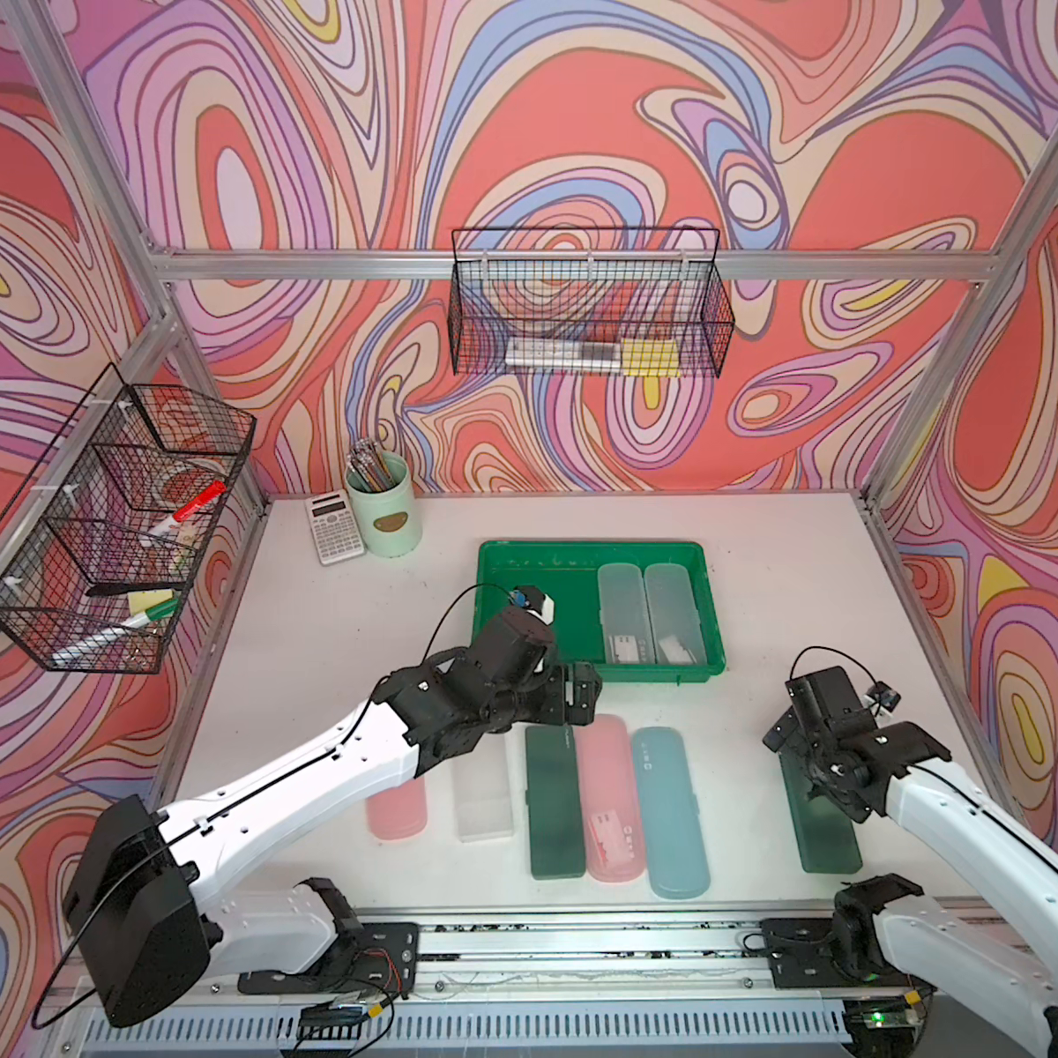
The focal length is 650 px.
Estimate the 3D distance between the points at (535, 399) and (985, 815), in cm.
84.9
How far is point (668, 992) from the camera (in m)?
0.73
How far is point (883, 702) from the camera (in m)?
0.75
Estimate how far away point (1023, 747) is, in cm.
89.4
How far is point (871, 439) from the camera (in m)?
1.18
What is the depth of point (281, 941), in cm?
56.6
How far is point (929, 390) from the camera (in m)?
1.07
